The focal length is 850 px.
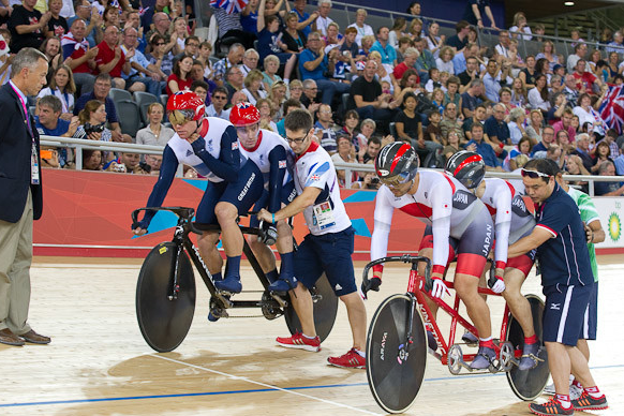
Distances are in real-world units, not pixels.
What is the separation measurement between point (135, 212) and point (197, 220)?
0.63m

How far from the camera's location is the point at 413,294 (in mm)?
4539

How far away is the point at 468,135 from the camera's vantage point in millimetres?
13755

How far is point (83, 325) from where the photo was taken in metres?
6.28

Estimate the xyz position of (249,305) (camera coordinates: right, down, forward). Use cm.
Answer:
(-43, 66, 581)

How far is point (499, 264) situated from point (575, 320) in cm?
52

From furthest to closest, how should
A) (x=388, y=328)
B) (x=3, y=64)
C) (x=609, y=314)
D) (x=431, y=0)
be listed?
(x=431, y=0) > (x=3, y=64) > (x=609, y=314) > (x=388, y=328)

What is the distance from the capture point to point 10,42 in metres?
10.3

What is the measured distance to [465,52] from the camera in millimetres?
16244

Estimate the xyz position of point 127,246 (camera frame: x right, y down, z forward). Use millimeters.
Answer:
(-2050, 422, 9499)

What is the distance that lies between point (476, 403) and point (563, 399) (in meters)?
0.51

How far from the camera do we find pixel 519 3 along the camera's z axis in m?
23.1

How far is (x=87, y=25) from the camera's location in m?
11.3

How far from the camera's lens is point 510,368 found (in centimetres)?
493

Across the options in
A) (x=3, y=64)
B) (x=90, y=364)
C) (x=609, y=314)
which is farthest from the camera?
(x=3, y=64)

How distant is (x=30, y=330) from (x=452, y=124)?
9.08m

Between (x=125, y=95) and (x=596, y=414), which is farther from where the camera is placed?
(x=125, y=95)

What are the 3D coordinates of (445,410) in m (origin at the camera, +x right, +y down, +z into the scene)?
(0.74, 1.12, 4.71)

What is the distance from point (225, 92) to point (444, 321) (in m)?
4.44

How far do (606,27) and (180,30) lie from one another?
50.5ft

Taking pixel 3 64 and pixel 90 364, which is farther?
pixel 3 64

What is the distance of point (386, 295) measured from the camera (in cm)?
878

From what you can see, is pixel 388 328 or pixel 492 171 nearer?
pixel 388 328
